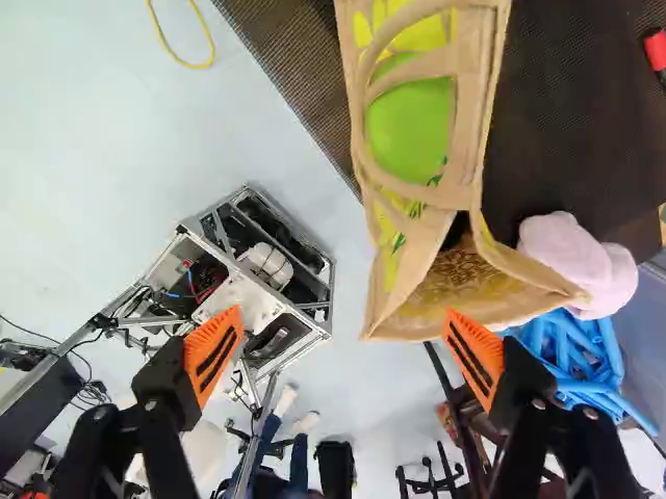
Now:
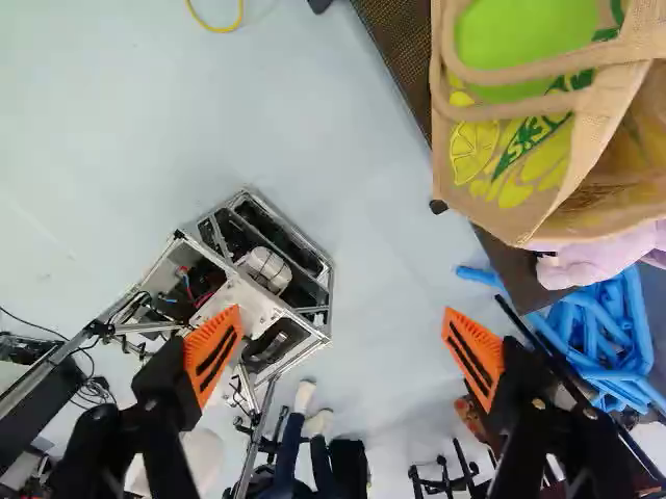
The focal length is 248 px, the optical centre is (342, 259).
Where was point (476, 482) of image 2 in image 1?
[457, 484]
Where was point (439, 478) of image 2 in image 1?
[424, 479]
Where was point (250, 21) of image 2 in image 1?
[224, 57]
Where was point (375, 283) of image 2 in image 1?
[354, 296]
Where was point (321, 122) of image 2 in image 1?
[295, 149]
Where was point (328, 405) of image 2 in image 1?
[315, 408]
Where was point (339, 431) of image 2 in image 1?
[326, 434]
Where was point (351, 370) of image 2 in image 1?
[335, 376]
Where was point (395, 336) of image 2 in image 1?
[376, 345]
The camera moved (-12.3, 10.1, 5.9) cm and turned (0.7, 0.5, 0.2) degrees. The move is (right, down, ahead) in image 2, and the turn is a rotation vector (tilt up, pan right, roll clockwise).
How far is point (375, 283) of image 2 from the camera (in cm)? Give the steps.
Same point in image 1: (354, 296)
Lens distortion: small
Without the rotation = (354, 296) rotated by (-0.7, -0.5, -0.2) degrees = (352, 299)
Disparity in x = 352 - 375 = -23 px
Pixels from centre = 352 - 342 = 10 px
Depth = (focal length · move right - pixels from centre · move ahead) / disparity = (248 · (-12.3) - 10 · 5.9) / (-23) = (-3050.4 - 59) / (-23) = -3109.4 / (-23) = 135.2 cm
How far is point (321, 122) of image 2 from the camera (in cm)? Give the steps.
Same point in image 1: (295, 149)
Lens distortion: small
Without the rotation = (295, 149) rotated by (-0.7, -0.5, -0.2) degrees = (293, 153)
Disparity in y = 153 - 122 = 31 px
Pixels from centre = 153 - 259 = -106 px
Depth = (focal length · move down - pixels from centre · move ahead) / disparity = (248 · 10.1 - (-106) · 5.9) / 31 = (2504.8 - (-625.4)) / 31 = 3130.2 / 31 = 101.0 cm
